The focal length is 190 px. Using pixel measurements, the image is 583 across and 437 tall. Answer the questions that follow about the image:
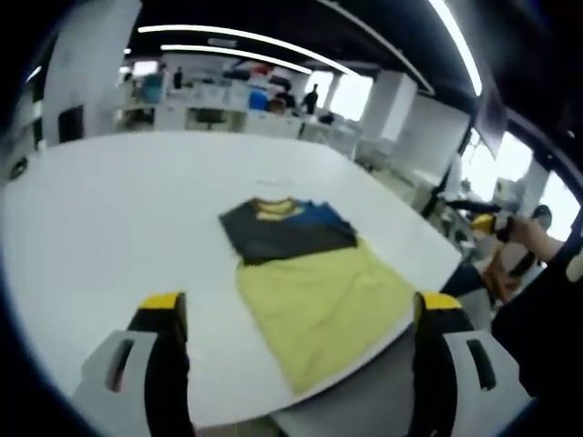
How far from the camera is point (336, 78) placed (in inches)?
193.93

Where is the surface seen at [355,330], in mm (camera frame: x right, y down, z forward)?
(103, 208, 293)

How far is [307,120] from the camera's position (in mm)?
2696

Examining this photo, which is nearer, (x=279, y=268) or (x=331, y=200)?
(x=279, y=268)

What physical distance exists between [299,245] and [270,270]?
0.106 meters

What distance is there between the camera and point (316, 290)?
0.344 meters

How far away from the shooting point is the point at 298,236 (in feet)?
1.496

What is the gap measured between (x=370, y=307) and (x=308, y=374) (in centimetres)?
19.3

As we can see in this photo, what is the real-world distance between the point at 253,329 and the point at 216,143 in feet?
2.754

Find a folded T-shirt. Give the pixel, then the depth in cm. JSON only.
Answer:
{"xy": [305, 272], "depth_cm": 37.1}

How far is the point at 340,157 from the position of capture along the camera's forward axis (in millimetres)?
1244

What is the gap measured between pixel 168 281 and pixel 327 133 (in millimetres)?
2853

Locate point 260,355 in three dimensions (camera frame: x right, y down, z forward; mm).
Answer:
(-55, 202, 219)

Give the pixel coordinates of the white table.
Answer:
[119,209]

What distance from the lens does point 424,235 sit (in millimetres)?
681

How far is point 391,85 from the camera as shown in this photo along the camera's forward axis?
3363 mm

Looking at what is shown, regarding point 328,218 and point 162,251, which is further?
point 328,218

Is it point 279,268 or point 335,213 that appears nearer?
point 279,268

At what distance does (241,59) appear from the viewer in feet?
16.030
